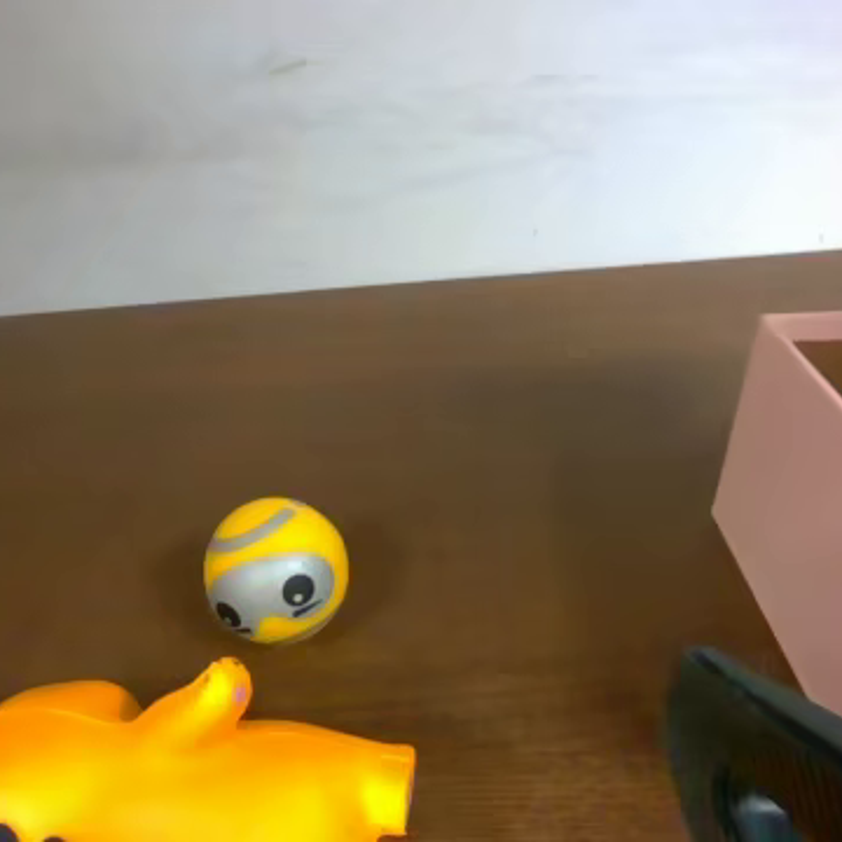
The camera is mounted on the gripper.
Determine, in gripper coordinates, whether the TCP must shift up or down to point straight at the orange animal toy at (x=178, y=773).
Down

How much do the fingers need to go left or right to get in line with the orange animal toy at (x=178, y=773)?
Left by 4 cm

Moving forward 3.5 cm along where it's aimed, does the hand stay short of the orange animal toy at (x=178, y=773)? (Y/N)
Y

